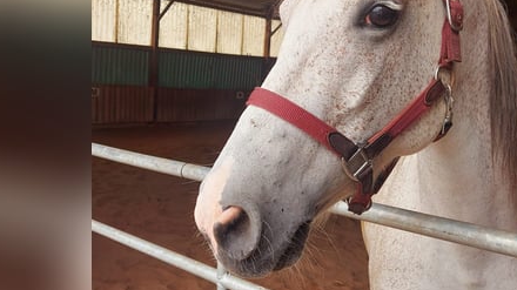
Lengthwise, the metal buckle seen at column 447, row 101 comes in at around 101 millimeters.
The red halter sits 816 millimeters from the camera.
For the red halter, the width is 267 millimeters.
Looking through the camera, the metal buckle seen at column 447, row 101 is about 855 millimeters away.
